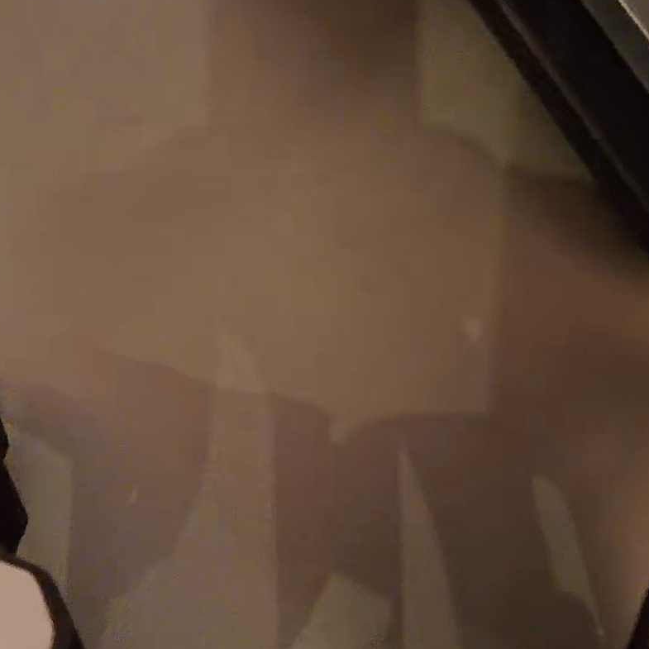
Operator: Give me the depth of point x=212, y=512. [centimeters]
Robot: 13.6 cm.
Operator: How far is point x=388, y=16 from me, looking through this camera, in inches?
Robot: 6.5 in.
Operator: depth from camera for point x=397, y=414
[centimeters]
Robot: 13.9 cm.
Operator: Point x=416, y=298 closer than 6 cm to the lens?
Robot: No.
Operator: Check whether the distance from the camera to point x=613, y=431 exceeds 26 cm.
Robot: No.
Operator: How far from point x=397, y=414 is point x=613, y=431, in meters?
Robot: 0.046 m.
